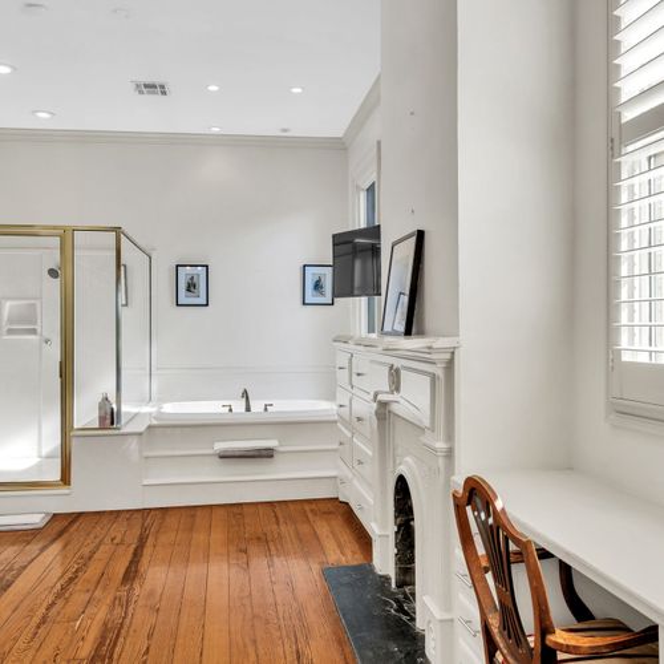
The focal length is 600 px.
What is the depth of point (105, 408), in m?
4.14
